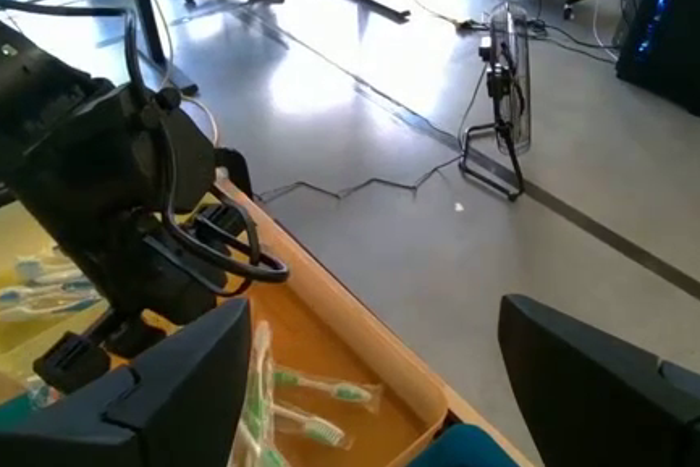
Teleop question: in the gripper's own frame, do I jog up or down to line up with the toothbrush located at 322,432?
Down
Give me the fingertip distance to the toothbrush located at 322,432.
Approximately 336 mm
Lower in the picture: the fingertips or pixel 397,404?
Pixel 397,404
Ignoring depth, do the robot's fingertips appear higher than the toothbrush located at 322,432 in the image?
Yes
